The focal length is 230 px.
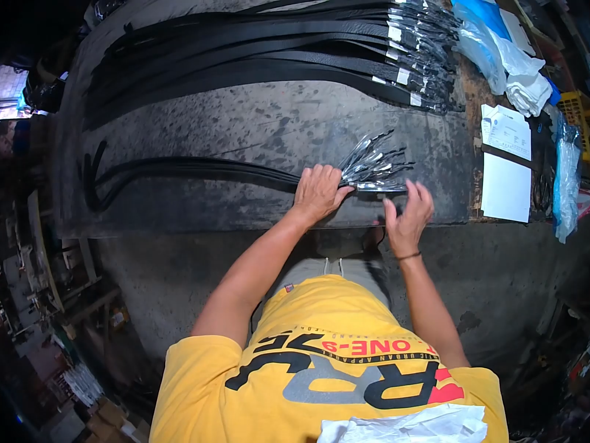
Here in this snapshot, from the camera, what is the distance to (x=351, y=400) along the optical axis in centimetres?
15.3

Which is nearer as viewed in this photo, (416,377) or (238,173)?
(416,377)

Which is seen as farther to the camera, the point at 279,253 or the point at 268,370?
the point at 279,253

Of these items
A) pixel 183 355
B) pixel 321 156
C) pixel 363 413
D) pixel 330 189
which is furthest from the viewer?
pixel 321 156

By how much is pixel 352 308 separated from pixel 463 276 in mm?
1505

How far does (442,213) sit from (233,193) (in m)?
0.525

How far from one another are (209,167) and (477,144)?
716 mm

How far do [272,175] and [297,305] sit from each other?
12.09 inches

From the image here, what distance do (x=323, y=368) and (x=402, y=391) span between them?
88mm

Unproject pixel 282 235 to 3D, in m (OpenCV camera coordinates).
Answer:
(-0.022, 0.026, 0.415)

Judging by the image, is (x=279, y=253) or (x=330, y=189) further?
(x=330, y=189)

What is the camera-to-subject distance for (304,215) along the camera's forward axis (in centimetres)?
44.9

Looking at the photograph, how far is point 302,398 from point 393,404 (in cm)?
8.9

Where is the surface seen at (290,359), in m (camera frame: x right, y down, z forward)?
(-0.006, 0.140, 0.199)

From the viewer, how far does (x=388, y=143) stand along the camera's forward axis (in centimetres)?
46.9

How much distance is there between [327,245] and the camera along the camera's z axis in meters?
1.328

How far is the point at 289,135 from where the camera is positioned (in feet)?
1.664

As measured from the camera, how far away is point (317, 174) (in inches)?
18.00

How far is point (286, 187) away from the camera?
0.533m

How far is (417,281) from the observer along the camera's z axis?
0.376 metres

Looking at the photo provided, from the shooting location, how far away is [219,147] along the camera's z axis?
53.7 centimetres

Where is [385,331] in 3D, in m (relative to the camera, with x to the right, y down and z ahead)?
(0.121, 0.149, 0.262)

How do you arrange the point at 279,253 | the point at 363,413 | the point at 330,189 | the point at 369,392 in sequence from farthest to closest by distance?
the point at 330,189, the point at 279,253, the point at 369,392, the point at 363,413
